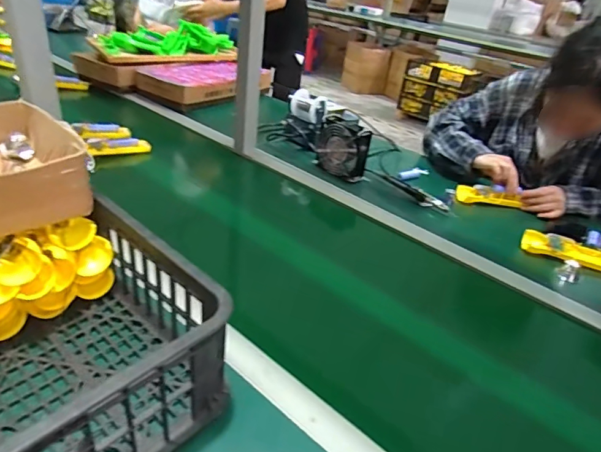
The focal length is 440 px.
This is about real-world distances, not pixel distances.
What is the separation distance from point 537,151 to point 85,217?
1.022 m

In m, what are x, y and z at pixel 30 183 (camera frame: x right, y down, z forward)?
(-0.287, -0.045, 0.465)

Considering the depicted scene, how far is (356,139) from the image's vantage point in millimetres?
927

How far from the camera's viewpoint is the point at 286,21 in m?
1.884

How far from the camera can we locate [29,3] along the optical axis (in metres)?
0.604

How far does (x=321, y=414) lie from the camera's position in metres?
0.481

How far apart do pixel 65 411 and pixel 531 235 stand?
0.807 metres

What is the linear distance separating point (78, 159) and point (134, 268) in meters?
0.141

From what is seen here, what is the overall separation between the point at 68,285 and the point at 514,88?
103.5 centimetres

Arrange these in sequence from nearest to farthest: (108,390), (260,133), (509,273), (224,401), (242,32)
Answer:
1. (108,390)
2. (224,401)
3. (509,273)
4. (242,32)
5. (260,133)

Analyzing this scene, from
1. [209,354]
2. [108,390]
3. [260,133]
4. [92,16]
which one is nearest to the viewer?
[108,390]

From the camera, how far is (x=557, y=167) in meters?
1.037

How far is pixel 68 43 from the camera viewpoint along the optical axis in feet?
6.570

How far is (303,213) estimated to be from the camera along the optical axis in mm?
1075

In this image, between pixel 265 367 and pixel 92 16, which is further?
pixel 92 16

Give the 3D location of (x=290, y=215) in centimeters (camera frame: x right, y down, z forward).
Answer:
(-2.5, -2.7, 109.0)

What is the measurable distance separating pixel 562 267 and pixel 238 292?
72.7cm

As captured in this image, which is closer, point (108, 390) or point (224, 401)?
point (108, 390)

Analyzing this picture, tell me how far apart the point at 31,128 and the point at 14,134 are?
2.3 cm

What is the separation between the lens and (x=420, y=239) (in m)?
0.893

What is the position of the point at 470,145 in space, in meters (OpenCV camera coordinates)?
(0.395, -0.187, 1.014)

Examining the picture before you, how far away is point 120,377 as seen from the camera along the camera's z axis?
338 mm

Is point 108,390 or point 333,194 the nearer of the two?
point 108,390
